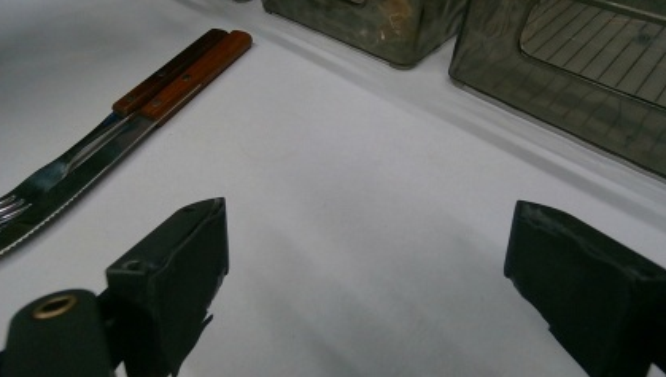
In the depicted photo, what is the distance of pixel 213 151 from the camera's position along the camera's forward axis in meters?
0.185

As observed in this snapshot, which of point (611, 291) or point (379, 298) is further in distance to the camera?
point (379, 298)

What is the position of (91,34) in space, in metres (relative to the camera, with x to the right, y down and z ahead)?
(-0.195, -0.125, 0.276)

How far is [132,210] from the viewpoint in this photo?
0.163 m

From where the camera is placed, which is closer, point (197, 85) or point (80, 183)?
point (80, 183)

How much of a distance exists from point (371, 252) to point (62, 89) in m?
0.234

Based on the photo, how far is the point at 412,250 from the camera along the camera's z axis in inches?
5.66

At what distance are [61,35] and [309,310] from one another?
1.014ft

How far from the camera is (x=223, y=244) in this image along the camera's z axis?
0.086 m

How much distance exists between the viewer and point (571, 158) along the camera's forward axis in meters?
0.171

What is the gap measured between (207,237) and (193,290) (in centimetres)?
1.2

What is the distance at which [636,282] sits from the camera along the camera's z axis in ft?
0.192

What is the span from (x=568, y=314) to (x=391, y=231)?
81 mm

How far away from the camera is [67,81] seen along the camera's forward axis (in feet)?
0.771

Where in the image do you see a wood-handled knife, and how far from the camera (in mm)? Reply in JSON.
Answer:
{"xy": [194, 73], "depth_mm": 217}

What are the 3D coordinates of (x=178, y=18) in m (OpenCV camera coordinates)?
(-0.129, -0.142, 0.287)

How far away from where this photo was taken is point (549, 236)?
0.079m

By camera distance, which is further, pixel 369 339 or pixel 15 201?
pixel 15 201
